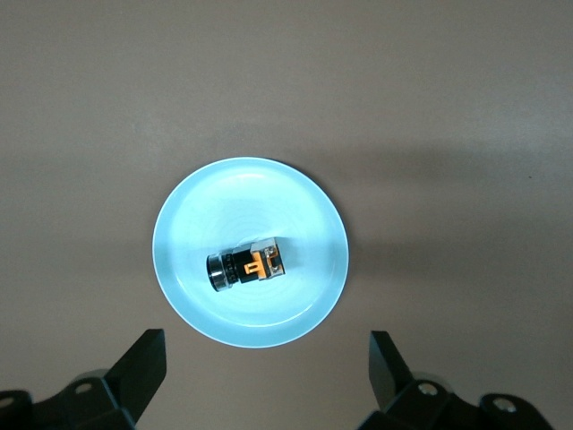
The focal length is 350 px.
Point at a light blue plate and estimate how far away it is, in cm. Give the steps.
Pixel: (235, 202)
Edges: (153, 252), (347, 252)
Size in the image = 347 - 153 = 194 px
Actual size ≈ 18.4 cm
Distance = focal length * actual size / size in the image = 350 * 18.4 / 194 = 33.2 cm
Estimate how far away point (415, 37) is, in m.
0.294
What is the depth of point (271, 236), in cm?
33.1
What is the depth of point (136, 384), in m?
0.122
